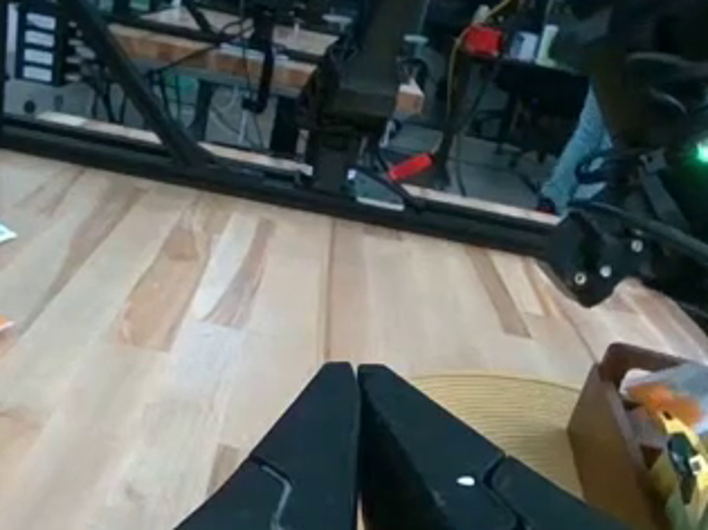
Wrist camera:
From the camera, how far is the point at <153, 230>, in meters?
The point at <153, 230> sits about 0.599 meters away.
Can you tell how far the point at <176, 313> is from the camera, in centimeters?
Roughly 47.9 centimeters.
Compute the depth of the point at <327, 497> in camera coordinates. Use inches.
Estimated at 2.6 inches.
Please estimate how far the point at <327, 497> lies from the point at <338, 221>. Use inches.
It comes to 25.7 inches.
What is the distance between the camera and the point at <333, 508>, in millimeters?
The camera is 64 millimeters from the point at <333, 508>.
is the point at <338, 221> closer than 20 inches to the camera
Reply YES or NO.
NO
